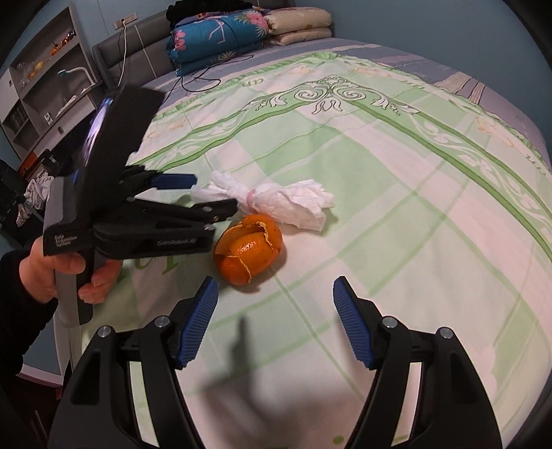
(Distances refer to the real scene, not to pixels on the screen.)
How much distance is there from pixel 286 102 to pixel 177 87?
832 mm

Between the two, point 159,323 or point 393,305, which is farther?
point 393,305

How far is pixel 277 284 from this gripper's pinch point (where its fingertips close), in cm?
4.0

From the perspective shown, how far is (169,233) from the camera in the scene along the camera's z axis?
12.0cm

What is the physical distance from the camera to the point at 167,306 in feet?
0.543

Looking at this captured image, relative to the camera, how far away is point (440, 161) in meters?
0.208

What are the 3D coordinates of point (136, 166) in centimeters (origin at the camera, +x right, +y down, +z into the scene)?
(-15.2, -6.3, 18.9)

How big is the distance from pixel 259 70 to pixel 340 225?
59.9cm

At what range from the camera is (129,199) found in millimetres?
125

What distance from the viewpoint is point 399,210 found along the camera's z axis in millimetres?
184

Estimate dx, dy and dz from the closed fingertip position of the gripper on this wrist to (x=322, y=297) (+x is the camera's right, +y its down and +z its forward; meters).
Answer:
(0.034, 0.019, 0.024)

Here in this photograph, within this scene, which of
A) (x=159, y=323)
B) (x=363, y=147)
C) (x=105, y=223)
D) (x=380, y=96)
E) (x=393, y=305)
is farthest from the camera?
(x=380, y=96)

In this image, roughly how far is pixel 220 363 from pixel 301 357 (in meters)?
0.060

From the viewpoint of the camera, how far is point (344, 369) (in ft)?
0.380

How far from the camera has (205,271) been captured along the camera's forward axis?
0.181 metres

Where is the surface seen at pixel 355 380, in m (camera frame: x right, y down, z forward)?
(0.055, 0.107, 0.109)

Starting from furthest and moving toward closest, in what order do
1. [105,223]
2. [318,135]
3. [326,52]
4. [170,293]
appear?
[326,52] → [318,135] → [170,293] → [105,223]

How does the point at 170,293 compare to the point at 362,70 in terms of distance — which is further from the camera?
the point at 362,70

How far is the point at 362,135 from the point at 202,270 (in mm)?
260

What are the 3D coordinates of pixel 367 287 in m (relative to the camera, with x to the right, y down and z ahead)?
(0.071, 0.049, 0.150)

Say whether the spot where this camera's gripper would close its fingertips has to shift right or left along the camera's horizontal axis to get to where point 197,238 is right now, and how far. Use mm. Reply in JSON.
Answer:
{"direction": "left", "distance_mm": 55}

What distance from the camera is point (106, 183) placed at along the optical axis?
0.294 feet

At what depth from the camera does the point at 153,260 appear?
7.82 inches

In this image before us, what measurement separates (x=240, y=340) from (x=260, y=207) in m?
0.110

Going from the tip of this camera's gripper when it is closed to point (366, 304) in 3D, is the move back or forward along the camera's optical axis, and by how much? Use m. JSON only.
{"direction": "back", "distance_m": 0.040}

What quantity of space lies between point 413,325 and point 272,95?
451 millimetres

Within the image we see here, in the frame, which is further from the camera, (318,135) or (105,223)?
(318,135)
